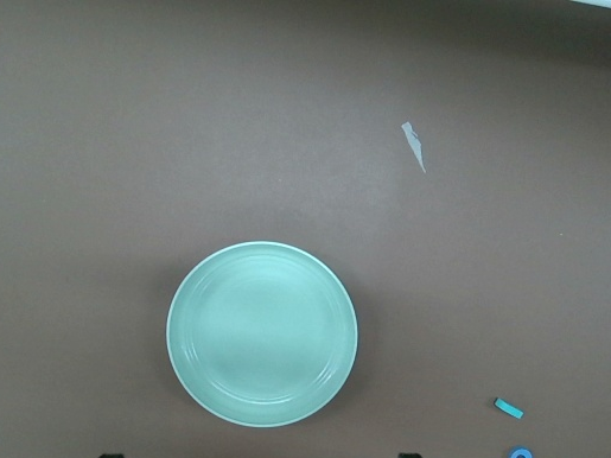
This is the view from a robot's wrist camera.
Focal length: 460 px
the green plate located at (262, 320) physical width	19.7 cm
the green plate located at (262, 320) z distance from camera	49.7 cm
